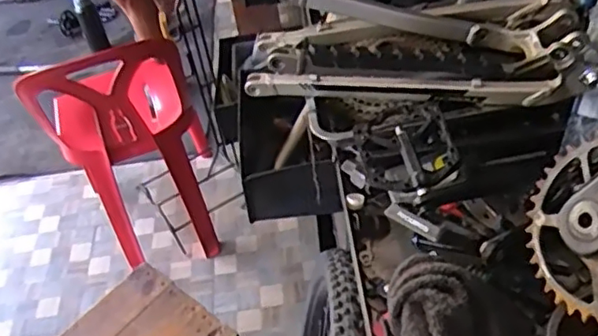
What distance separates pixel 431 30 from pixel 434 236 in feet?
1.152

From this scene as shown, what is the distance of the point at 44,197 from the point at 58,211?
78 mm

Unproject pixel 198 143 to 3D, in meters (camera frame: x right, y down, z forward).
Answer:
(-0.348, -0.083, 2.122)

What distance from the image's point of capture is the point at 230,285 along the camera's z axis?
176.9 cm

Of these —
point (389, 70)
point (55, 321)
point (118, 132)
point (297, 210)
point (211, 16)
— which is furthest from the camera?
point (211, 16)

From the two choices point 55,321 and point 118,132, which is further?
point 55,321

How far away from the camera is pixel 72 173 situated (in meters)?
2.164

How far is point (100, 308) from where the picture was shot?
131.4cm

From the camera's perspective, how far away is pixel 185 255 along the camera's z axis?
1.863m

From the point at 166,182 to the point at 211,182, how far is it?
6.97 inches

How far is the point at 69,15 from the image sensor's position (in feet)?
8.457

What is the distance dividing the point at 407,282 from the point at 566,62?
30.8 cm

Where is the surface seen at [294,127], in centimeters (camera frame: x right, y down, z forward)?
(-0.9, -7.9, 119.9)

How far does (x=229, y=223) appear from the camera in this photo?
1.960m

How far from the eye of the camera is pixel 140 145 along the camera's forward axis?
152.7cm

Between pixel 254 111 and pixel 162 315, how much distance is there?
1.499 ft

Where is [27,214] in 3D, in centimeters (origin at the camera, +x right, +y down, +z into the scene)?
(-91.8, 15.9, 205.8)

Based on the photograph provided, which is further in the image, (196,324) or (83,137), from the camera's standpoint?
(83,137)

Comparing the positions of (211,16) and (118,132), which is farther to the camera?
(211,16)

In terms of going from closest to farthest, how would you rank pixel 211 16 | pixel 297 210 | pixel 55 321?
pixel 297 210, pixel 55 321, pixel 211 16

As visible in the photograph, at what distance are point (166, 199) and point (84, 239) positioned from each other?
0.283 m

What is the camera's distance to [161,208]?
1.977m

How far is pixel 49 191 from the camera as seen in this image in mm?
2108
